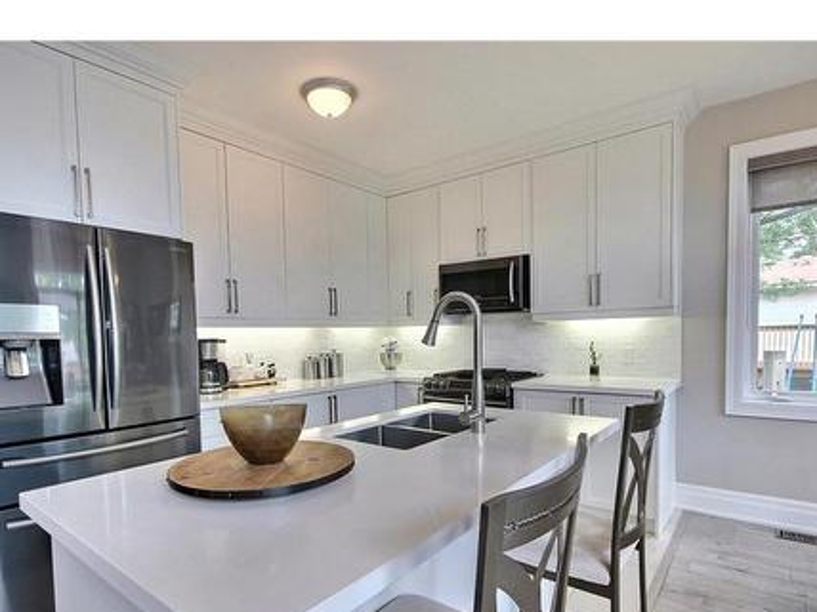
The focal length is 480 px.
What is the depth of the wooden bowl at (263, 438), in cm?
117.8
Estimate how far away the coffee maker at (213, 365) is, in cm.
302.1
